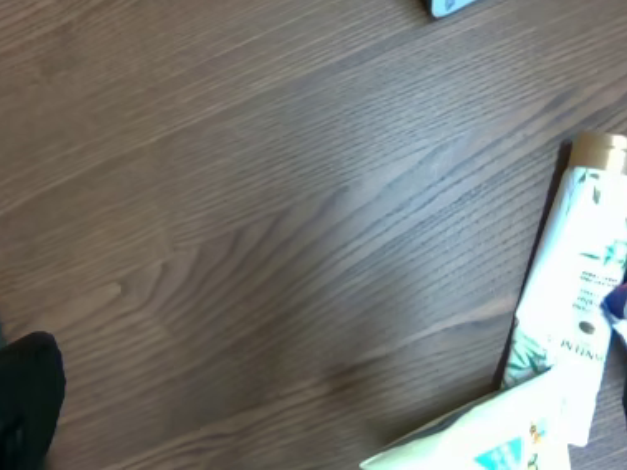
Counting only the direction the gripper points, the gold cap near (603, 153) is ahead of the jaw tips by 25.5cm.
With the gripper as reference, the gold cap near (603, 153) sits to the right.
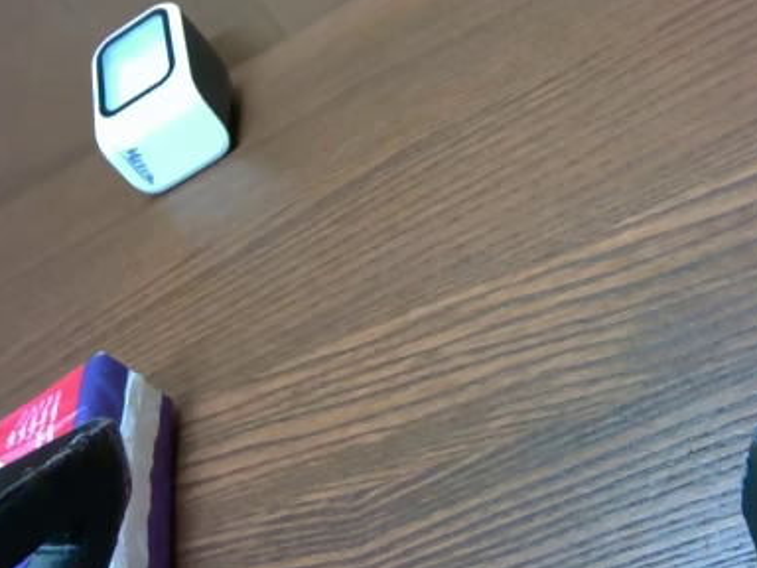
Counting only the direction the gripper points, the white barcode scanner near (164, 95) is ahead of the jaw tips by 37.8cm.
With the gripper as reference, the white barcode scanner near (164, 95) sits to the left.
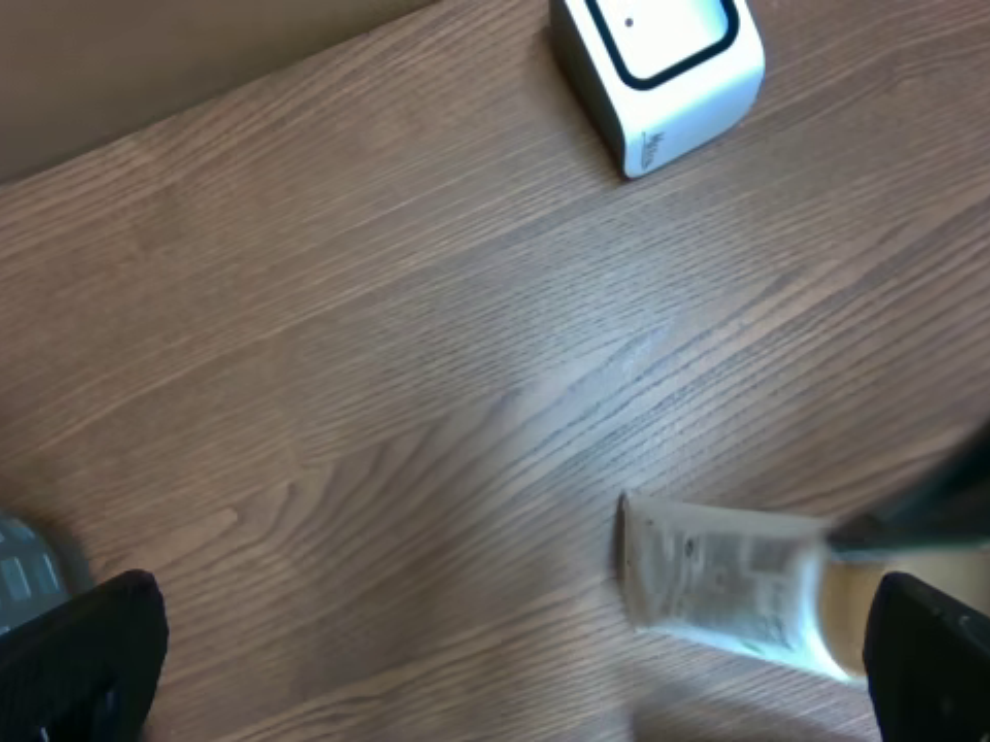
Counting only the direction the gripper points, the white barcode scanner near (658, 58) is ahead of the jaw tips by 32.5cm.
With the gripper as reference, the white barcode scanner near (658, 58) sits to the right.
